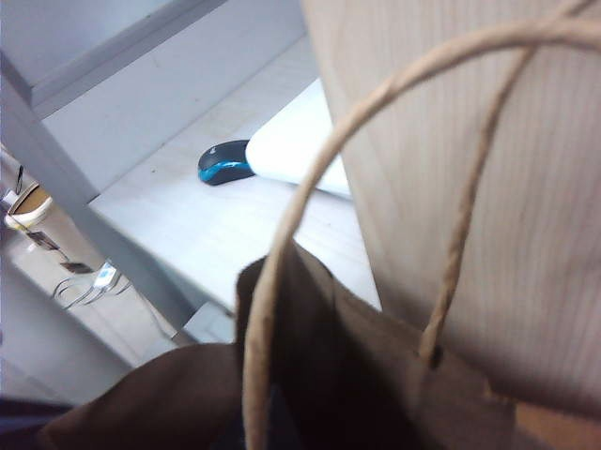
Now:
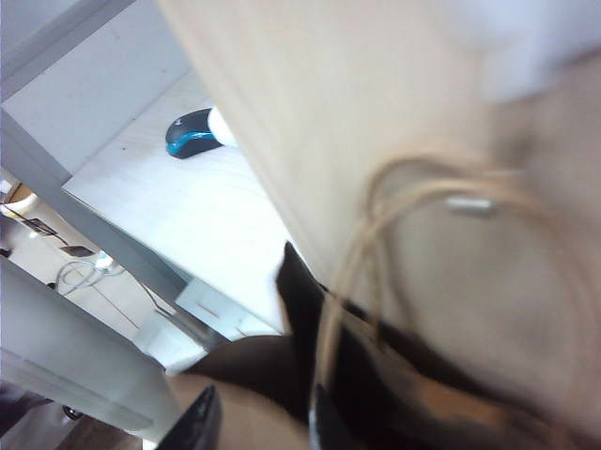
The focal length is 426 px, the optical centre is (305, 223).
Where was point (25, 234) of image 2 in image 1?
[24, 248]
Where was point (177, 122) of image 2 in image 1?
[212, 150]
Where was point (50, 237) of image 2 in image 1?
[52, 252]
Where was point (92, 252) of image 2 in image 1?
[92, 270]
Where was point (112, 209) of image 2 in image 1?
[139, 229]
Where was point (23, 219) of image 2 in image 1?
[28, 232]
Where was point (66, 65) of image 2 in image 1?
[107, 87]
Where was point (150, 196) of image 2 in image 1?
[179, 219]
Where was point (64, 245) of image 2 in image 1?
[65, 260]
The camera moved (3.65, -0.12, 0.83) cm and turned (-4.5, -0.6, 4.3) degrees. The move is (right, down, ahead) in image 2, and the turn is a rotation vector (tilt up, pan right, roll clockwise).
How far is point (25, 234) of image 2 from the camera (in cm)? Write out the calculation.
In image 1: (24, 248)
Lens distortion: small
Without the rotation = (24, 248) rotated by (4.5, 0.6, -4.3) degrees = (33, 235)
Disparity in x = 33 - 25 = 8 px, too small to triangulate
Depth ~ 199.8 cm
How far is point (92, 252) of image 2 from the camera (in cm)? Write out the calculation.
In image 1: (92, 270)
Lens distortion: small
Without the rotation = (92, 270) rotated by (4.5, 0.6, -4.3) degrees = (102, 252)
Disparity in x = 102 - 92 = 10 px
Pixels from centre = 102 - 305 = -203 px
Depth = (focal length * move right - pixels from centre * move ahead) / disparity = (426 * 3.65 - (-203) * 0.83) / 10 = (1554.9 - (-168.49)) / 10 = 1723.39 / 10 = 172.3 cm
